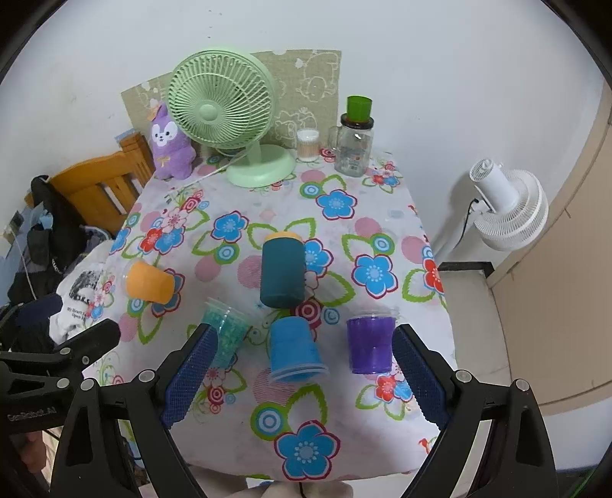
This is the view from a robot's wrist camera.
How far is the spot at 289,131 from where the picture was taken? Measure in centimeters. Answer: ~56.7 centimetres
how far past the spot at 199,421 is the spot at 490,164, depth-wise
Measure in centimeters. Answer: ~19.6 centimetres
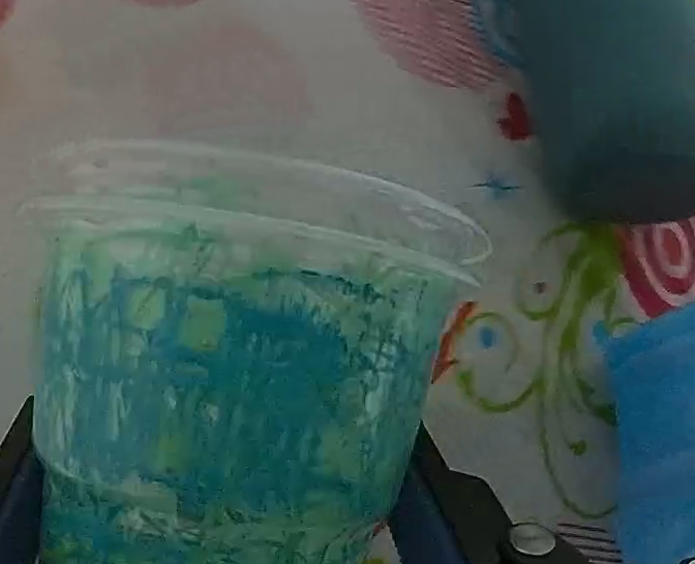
How far is the spot at 511,558 from where the picture was taken? Measure in centimeters. Answer: ~7.7 centimetres
how far past the spot at 70,392 is the spot at 647,114, depth-wise
Measure in centimeters. Answer: ~6.9 centimetres
